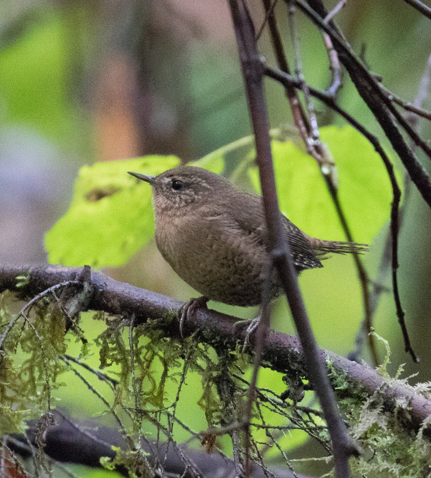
- How long do you think the small brown bird at pixel (224, 236) is?
A) 0.042m
B) 0.020m
C) 0.088m
- C
- To grasp the small brown bird at pixel (224, 236), what opening width is needed?
A) 0.430m
B) 0.050m
C) 0.211m
D) 0.103m
- B
- Tell me the distance from the camera to the yellow-green leaf at pixel (107, 214).
A) 0.310m
B) 0.194m
- A
